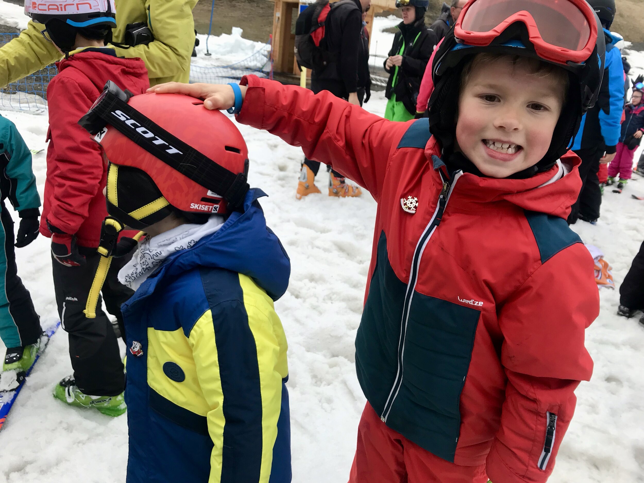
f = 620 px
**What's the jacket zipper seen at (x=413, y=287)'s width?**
approximately 1.3 cm

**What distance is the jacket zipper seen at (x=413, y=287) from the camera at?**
approximately 94.5 cm

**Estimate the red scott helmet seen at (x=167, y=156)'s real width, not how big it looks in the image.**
approximately 21.4 cm

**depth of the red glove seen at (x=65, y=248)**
approximately 138.1 cm

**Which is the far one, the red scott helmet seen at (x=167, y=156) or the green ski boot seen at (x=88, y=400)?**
the green ski boot

